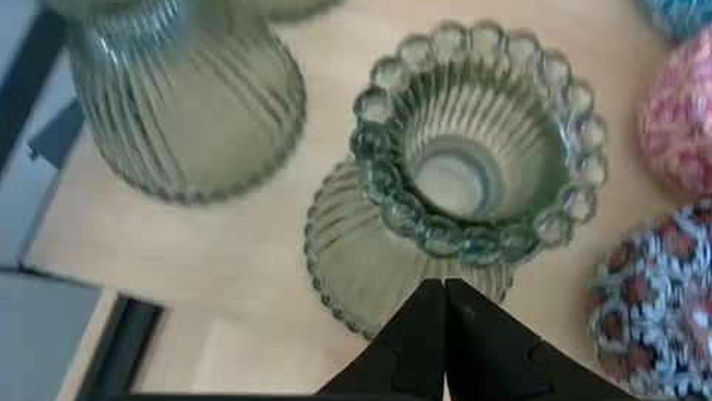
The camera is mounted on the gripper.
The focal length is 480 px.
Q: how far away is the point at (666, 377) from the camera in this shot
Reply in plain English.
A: From the lens, the point at (666, 377) is about 10.9cm away.
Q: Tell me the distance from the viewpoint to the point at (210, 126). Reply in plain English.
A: The point at (210, 126) has a depth from the camera of 13.7cm.
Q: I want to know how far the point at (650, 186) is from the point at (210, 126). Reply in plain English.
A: Measured in 3D, the distance from the point at (650, 186) to the point at (210, 126) is 14.7cm.
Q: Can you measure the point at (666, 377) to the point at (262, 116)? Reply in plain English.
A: The point at (666, 377) and the point at (262, 116) sit about 13.0cm from each other.
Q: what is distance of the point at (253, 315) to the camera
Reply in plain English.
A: Along the camera's viewing axis, the point at (253, 315) is 15.0cm out.
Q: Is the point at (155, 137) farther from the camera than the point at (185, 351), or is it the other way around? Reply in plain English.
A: Of the point at (155, 137) and the point at (185, 351), the more remote from the camera is the point at (185, 351).
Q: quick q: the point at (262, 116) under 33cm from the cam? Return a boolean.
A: True
